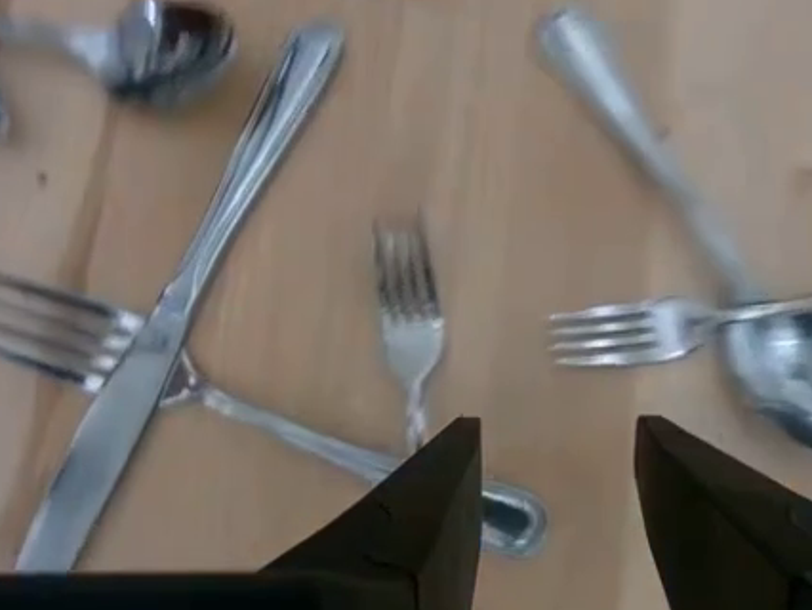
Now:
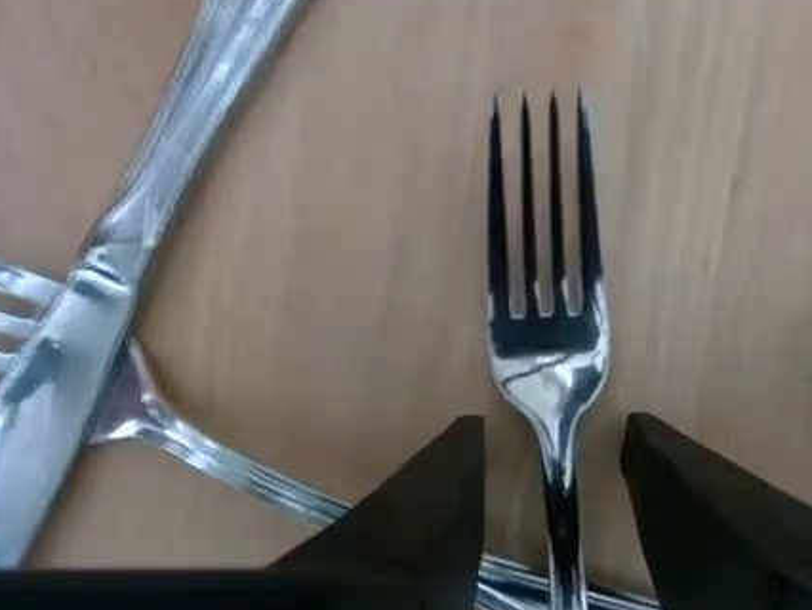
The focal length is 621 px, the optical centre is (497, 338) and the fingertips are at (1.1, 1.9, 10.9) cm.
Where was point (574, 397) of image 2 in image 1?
[424, 367]
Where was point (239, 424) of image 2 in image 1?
[244, 386]
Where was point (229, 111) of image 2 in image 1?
[234, 228]
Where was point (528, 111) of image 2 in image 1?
[395, 222]
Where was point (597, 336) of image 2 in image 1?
[435, 335]
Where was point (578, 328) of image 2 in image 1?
[426, 332]
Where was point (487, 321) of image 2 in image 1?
[379, 329]
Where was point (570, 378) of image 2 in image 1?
[422, 358]
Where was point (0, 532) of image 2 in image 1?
[102, 468]
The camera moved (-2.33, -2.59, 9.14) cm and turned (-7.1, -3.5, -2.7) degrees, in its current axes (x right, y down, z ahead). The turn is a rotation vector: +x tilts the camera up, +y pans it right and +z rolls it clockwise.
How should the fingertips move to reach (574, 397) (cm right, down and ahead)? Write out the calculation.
Same point in image 1: (424, 367)
Lens distortion: small
With the camera's turn undone = (424, 367) rotated by (7.1, 3.5, 2.7) degrees = (463, 287)
Parallax in x = 463 - 574 = -111 px
Pixels from centre = 463 - 497 = -34 px
Depth = (focal length * move right - pixels from centre * move ahead) / parallax = (621 * (-2.33) - (-34) * 9.14) / (-111) = (-1446.93 - (-310.76)) / (-111) = -1136.17 / (-111) = 10.2 cm
Right of the camera = (x - centre x) * depth / focal length = (574 - 497) * 10.2 / 621 = 1.3 cm
Down from the camera = (y - centre y) * depth / focal length = (397 - 338) * 10.2 / 621 = 1.0 cm
Offset = (right, down, depth) - fingertips = (1.3, 1.0, 10.2) - (1.1, 1.9, 10.9) = (0.2, -0.9, -0.7) cm
Is that point where the fingertips would close? maybe
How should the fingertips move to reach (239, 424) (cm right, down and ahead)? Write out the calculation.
Same point in image 1: (244, 386)
Lens distortion: small
With the camera's turn undone = (244, 386) rotated by (7.1, 3.5, 2.7) degrees = (287, 298)
Parallax in y = 298 - 424 = -126 px
Pixels from centre = 298 - 338 = -40 px
Depth = (focal length * move down - pixels from centre * move ahead) / parallax = (621 * (-2.59) - (-40) * 9.14) / (-126) = (-1608.39 - (-365.6)) / (-126) = -1242.79 / (-126) = 9.9 cm
Right of the camera = (x - centre x) * depth / focal length = (239 - 497) * 9.9 / 621 = -4.1 cm
Down from the camera = (y - centre y) * depth / focal length = (424 - 338) * 9.9 / 621 = 1.4 cm
Offset = (right, down, depth) - fingertips = (-4.1, 1.4, 9.9) - (1.1, 1.9, 10.9) = (-5.2, -0.5, -1.0) cm
Is that point where the fingertips would close? no
